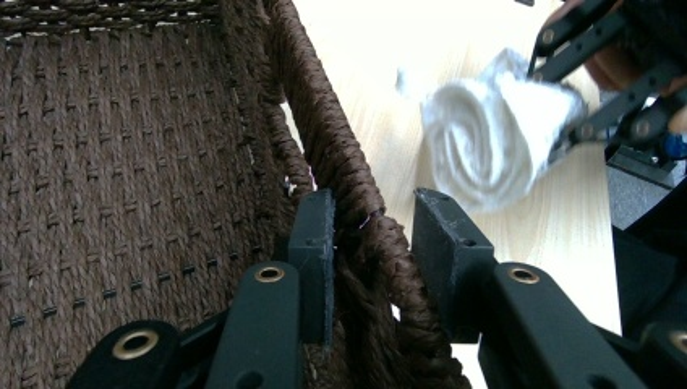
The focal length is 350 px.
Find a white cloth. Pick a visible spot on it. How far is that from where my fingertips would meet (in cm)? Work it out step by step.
Where the fingertips would meet: pixel (373, 217), depth: about 11.4 cm
White cloth: pixel (496, 117), depth: about 16.2 cm
Ahead = object depth - fingertip depth = 16.2 - 11.4 = 4.8 cm
Right of the fingertips: about 6.1 cm
Down from the fingertips: about -4.3 cm
Straight-line distance = sqrt(ahead^2 + right^2 + down^2) = sqrt(4.8^2 + 6.1^2 + (-4.3)^2) = 8.9 cm
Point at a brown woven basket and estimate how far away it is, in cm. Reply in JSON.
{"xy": [153, 159], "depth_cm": 20.9}
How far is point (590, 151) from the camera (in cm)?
29.1
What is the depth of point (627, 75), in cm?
19.5
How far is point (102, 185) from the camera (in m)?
0.197
